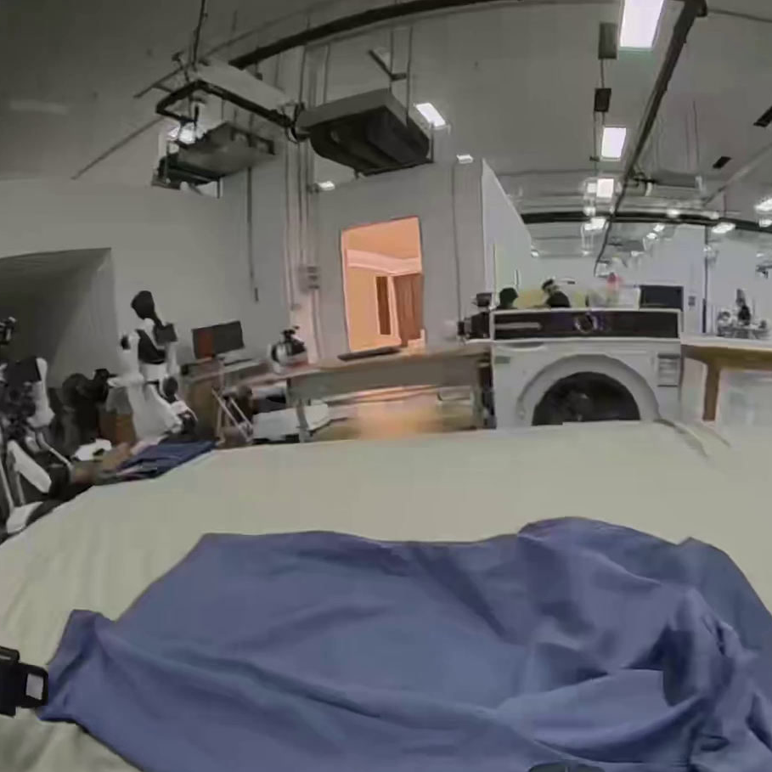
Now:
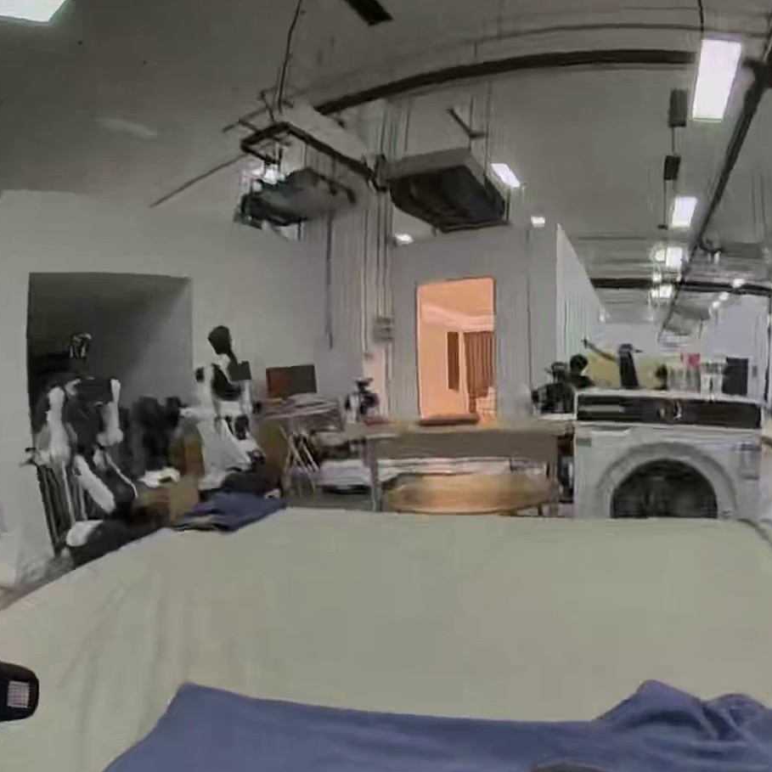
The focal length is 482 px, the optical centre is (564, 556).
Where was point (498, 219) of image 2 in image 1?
[423, 159]
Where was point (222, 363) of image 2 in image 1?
[146, 328]
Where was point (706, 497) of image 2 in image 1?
[629, 408]
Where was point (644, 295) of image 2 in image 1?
[577, 229]
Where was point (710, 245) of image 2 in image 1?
[642, 175]
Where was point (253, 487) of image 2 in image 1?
[182, 441]
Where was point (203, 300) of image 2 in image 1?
[125, 268]
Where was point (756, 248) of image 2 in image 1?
[690, 178]
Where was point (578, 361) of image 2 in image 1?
[508, 294]
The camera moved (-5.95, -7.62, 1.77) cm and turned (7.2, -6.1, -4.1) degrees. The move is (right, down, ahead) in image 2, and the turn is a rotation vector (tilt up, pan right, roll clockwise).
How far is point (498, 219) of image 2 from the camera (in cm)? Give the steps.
In image 1: (423, 159)
Lens distortion: too large to triangulate
Depth ≈ 542.8 cm
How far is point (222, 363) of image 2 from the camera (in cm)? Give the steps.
In image 1: (146, 328)
Lens distortion: too large to triangulate
Depth ≈ 301.1 cm
